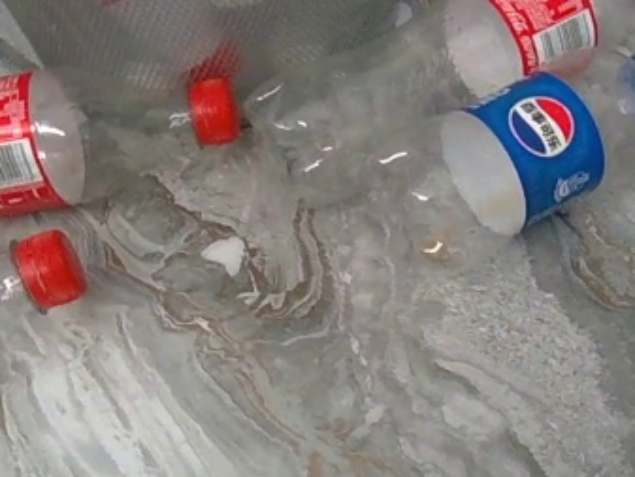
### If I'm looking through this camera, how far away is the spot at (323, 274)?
~32.6 centimetres

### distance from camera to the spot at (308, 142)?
~32.1 centimetres

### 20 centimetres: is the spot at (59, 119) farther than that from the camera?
yes

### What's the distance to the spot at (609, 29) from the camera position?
~35.0 centimetres

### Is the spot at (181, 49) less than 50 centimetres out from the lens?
yes

